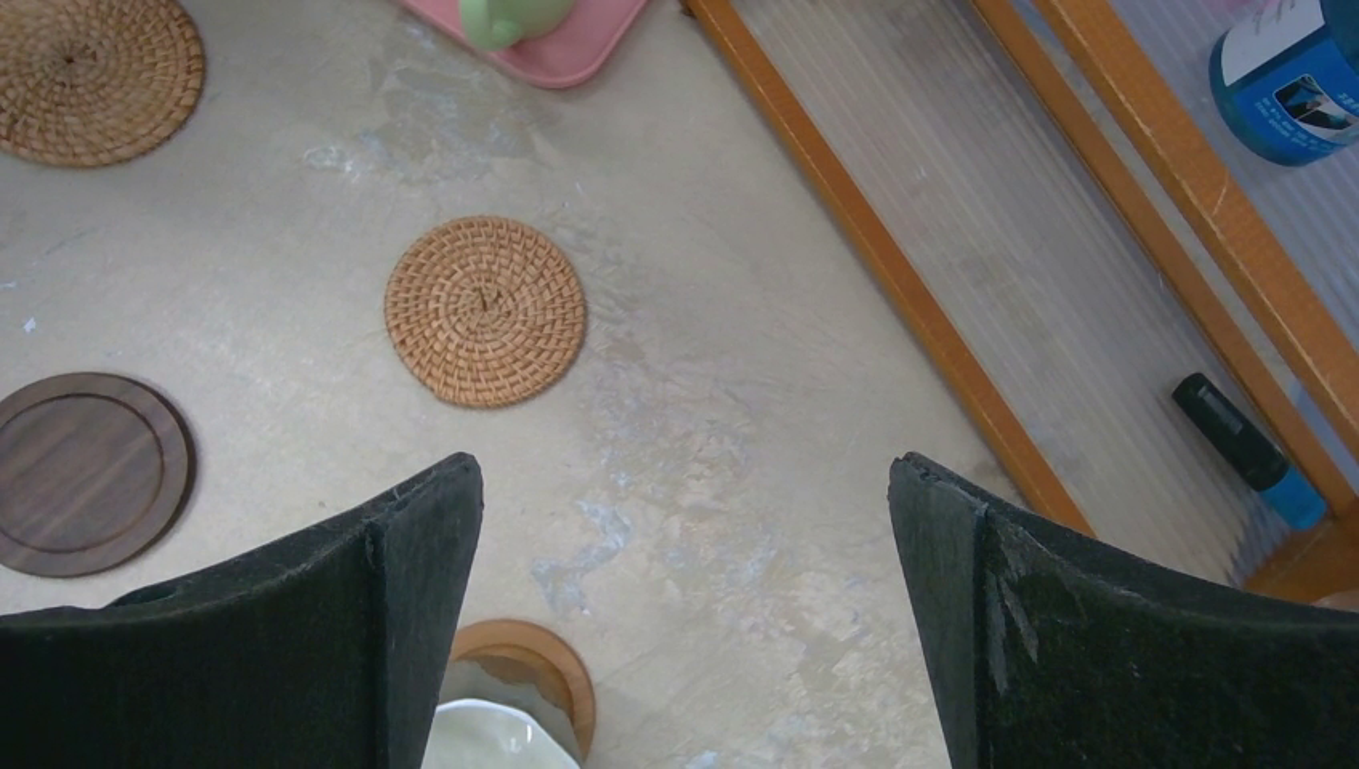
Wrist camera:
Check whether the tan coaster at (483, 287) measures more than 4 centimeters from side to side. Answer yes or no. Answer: Yes
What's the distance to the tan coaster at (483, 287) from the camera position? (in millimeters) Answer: 353 millimeters
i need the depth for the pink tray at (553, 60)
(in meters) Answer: 0.380 meters
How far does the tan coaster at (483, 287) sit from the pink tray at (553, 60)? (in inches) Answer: 5.3 inches
